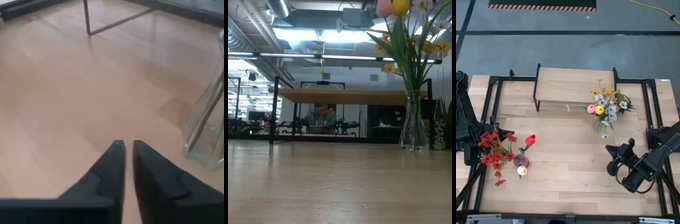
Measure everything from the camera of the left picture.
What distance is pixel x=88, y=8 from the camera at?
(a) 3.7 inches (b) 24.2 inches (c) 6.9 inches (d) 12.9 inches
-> b
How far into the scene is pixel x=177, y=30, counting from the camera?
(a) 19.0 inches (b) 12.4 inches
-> a
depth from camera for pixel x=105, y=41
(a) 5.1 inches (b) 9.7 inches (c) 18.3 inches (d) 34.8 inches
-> c
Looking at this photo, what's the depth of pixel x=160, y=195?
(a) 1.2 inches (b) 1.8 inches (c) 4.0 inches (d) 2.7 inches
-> d
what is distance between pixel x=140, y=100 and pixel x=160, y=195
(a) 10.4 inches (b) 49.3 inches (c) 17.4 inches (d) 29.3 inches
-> a
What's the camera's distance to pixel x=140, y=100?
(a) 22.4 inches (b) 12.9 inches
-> b
